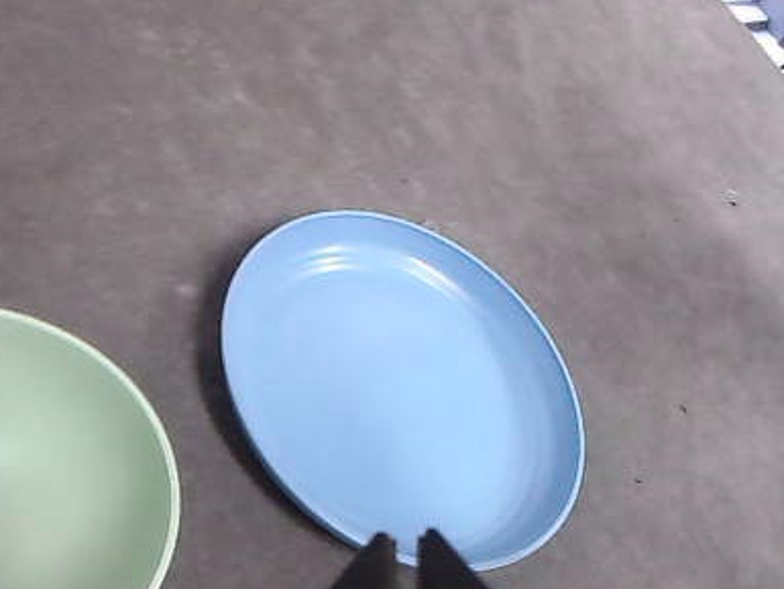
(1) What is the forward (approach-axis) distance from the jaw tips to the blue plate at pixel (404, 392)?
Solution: 32.4 cm
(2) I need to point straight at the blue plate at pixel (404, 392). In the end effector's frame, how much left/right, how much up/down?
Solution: left by 0.3 cm, down by 11.9 cm
